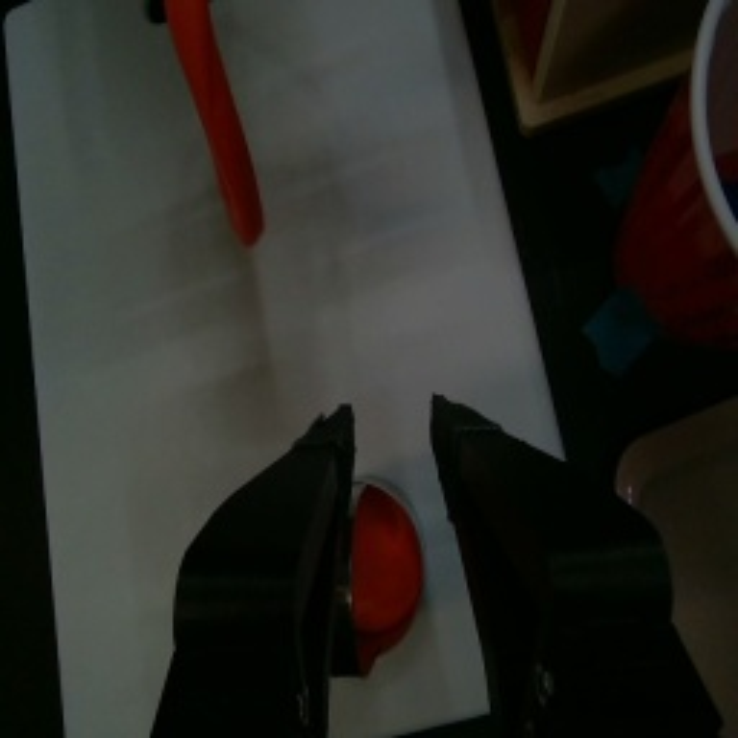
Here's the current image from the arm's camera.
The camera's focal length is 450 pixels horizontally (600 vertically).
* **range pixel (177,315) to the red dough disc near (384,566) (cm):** 15.0
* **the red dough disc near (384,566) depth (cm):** 17.6
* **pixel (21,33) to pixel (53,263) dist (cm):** 12.1
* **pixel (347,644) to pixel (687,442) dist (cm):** 15.3
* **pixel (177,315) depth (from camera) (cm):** 24.2
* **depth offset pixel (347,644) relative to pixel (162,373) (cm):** -9.3
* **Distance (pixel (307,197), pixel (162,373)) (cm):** 10.4
